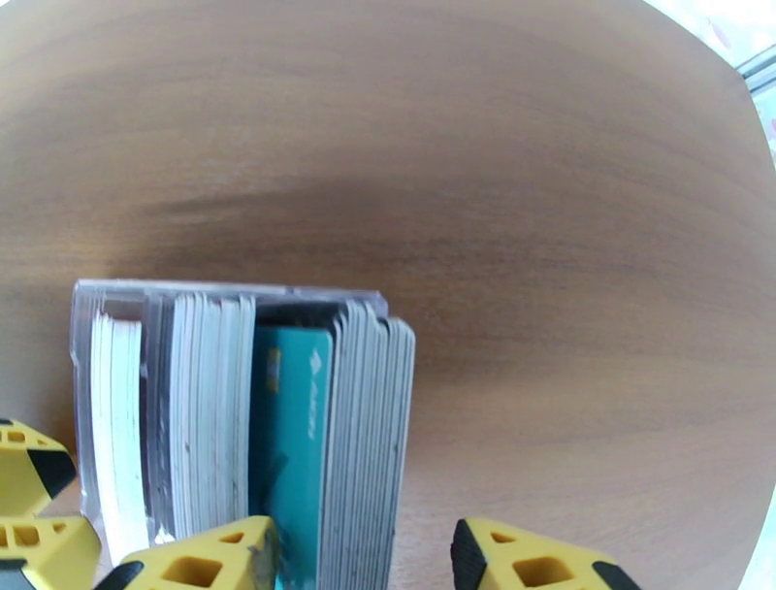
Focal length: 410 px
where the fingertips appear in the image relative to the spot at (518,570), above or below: above
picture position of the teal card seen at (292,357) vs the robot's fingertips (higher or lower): higher
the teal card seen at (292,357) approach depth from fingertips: 2 centimetres
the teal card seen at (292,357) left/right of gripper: left
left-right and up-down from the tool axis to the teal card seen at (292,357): left by 2 centimetres, then up by 3 centimetres
